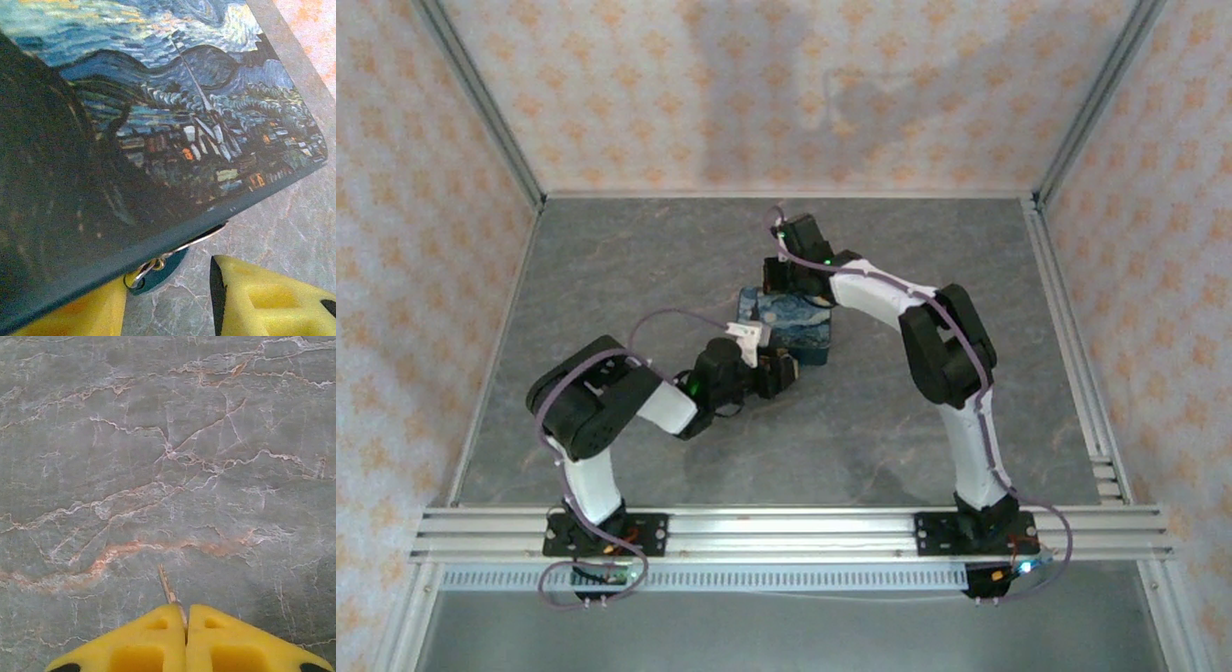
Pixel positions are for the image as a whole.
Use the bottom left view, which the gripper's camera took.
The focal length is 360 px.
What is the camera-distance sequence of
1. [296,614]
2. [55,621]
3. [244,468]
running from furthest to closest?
[55,621] → [244,468] → [296,614]

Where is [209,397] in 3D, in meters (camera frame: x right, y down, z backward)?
(0.021, -0.054, -0.179)

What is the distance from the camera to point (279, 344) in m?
0.169

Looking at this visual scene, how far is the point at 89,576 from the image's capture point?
0.186 m

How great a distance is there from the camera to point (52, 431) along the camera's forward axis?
0.719 ft

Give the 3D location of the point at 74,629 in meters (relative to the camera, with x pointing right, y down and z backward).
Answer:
(-0.046, 0.063, -0.184)

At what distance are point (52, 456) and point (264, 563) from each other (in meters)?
0.137

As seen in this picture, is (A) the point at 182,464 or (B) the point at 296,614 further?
(A) the point at 182,464

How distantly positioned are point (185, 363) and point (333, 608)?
0.456 ft

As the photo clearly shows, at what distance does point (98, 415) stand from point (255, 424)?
0.092 m

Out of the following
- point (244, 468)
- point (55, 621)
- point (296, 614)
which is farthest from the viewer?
point (55, 621)

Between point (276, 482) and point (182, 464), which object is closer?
point (276, 482)

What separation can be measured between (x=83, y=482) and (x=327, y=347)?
0.464ft

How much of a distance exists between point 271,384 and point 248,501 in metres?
0.058

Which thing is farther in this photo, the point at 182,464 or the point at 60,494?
the point at 60,494

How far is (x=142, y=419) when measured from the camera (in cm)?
19.4

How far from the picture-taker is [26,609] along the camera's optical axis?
0.654 ft

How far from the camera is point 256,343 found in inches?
6.85

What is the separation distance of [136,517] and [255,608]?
0.072m

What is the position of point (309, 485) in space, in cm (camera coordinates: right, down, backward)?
(6.1, -0.8, -14.9)

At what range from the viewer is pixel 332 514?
14.3cm

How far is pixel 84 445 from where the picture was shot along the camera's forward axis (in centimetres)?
20.6

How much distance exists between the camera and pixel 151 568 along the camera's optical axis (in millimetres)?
173
